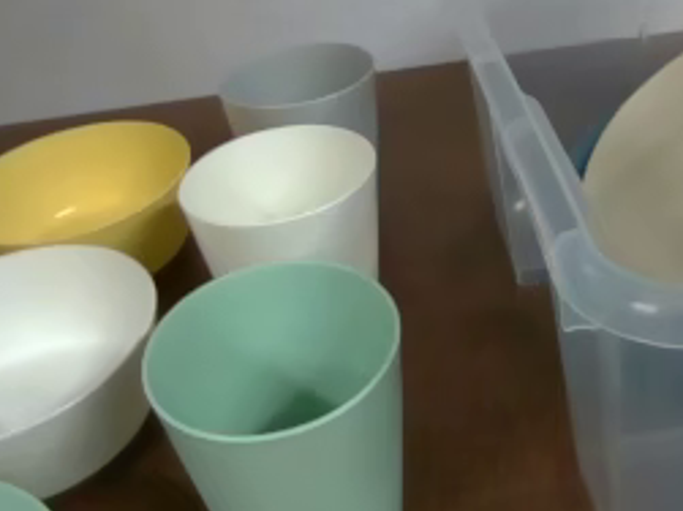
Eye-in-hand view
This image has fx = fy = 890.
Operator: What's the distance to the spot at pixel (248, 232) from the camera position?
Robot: I'd say 311 millimetres.
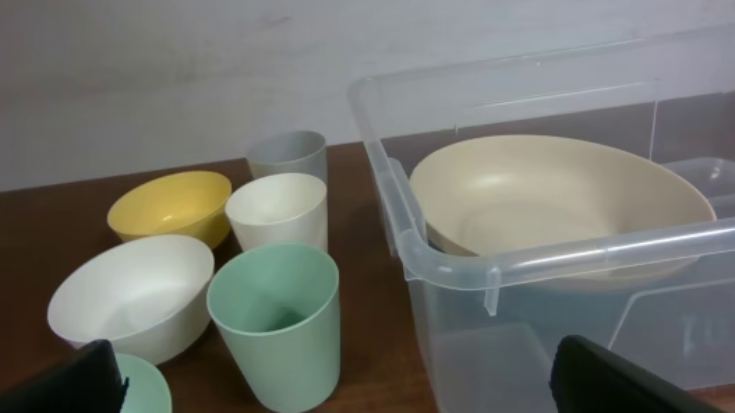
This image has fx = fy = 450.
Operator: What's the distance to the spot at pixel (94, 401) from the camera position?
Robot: I'd say 83 millimetres.
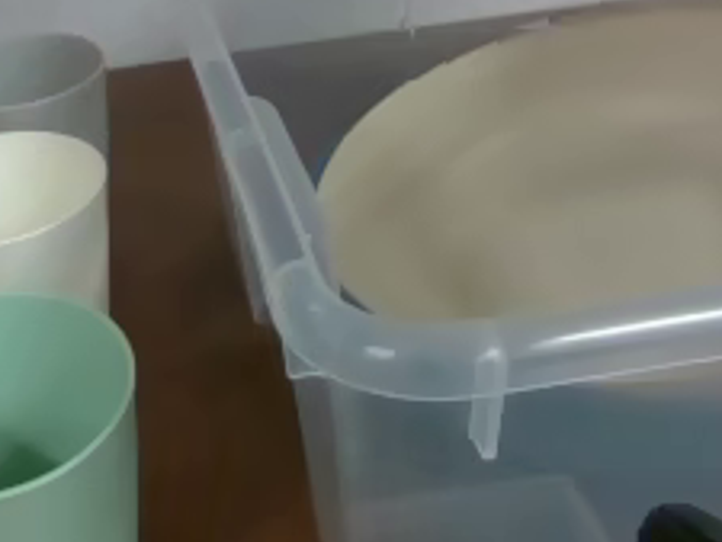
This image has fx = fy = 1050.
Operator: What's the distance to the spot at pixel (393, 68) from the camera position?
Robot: I'd say 434 millimetres.
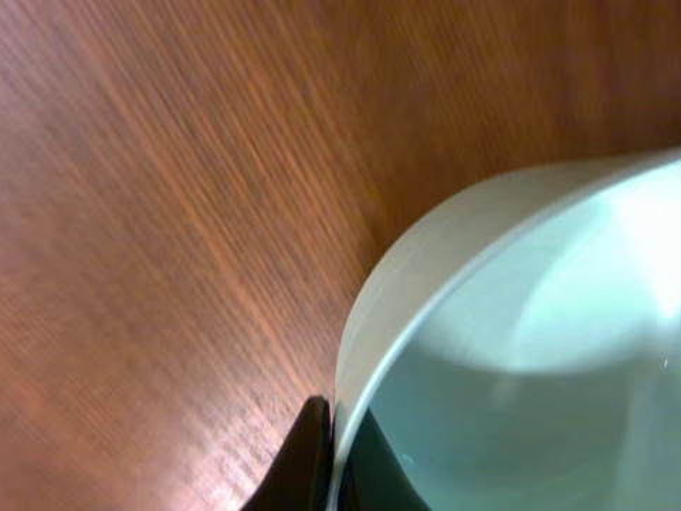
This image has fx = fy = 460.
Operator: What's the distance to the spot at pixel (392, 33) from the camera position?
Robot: I'd say 113 millimetres.
